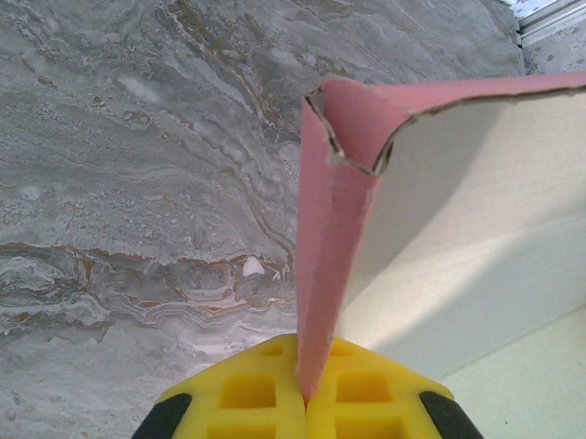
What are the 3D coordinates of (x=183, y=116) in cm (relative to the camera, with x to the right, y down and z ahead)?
(-9.9, -9.0, 31.2)

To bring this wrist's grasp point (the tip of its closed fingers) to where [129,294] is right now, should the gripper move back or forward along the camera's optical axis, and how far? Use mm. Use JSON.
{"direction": "forward", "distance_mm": 183}

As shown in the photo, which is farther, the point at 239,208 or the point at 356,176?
the point at 239,208

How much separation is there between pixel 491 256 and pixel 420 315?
0.030 meters

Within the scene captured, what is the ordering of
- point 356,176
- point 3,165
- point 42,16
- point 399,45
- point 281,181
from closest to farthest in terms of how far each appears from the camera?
point 356,176 < point 3,165 < point 42,16 < point 281,181 < point 399,45

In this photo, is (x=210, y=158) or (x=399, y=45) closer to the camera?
(x=210, y=158)

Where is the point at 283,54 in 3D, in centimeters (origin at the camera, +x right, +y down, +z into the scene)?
(-1.5, -17.4, 37.5)

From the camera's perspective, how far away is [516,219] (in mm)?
110

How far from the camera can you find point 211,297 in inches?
12.25

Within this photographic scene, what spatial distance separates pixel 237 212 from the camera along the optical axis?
331mm

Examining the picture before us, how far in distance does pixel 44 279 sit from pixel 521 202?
0.285 meters

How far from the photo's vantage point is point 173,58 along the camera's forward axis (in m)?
0.311

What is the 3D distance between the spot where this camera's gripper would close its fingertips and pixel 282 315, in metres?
0.261

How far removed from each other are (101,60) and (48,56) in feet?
0.114

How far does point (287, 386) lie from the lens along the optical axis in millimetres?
66

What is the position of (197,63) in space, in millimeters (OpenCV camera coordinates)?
(-91, -142, 323)

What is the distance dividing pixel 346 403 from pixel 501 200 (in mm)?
73

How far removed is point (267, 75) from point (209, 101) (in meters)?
0.073

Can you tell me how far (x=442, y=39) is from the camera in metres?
0.535

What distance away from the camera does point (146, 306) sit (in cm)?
28.2

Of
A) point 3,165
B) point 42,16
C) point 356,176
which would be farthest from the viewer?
point 42,16

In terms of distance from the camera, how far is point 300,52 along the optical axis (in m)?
0.388

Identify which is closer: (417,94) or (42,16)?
(417,94)

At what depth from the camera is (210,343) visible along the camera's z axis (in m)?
0.306

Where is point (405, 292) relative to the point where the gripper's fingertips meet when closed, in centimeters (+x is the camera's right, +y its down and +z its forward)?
(3.1, -1.3, 1.4)

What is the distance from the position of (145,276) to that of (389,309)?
0.755ft

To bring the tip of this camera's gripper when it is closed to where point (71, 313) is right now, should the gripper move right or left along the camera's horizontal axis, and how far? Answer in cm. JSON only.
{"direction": "left", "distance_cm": 16.3}
